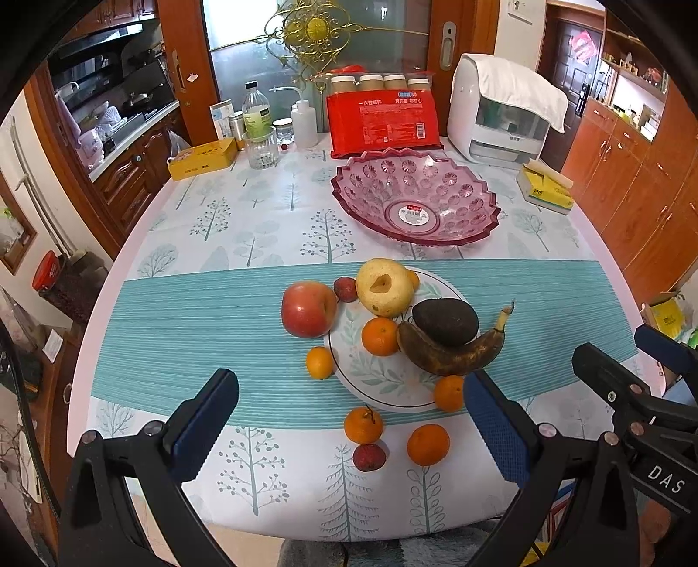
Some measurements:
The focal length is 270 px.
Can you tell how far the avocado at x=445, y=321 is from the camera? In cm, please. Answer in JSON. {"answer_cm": 29}
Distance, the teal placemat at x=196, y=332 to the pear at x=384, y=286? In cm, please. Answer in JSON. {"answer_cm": 26}
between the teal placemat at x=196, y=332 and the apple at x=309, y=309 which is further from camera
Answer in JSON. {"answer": "teal placemat"}
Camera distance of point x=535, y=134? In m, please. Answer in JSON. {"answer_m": 0.48}
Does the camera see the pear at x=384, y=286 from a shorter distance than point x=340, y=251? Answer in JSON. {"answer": true}
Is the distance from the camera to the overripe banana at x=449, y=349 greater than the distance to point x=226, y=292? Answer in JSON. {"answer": false}
